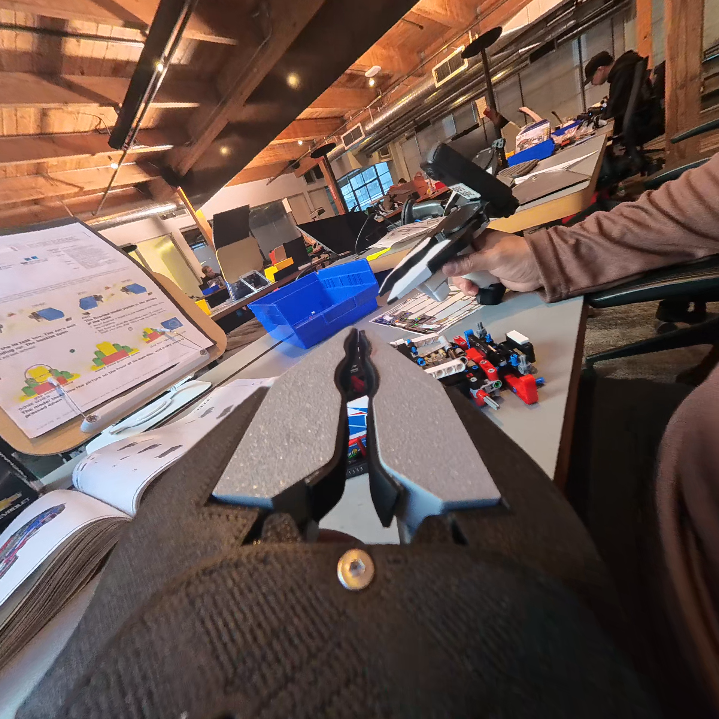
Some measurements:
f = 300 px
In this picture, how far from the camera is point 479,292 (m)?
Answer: 0.415
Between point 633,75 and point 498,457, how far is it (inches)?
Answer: 142.3
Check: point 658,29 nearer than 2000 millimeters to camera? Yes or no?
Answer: No.
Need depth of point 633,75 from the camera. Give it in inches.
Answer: 87.7
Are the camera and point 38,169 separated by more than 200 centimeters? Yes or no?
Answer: Yes.
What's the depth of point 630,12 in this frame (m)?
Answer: 4.557
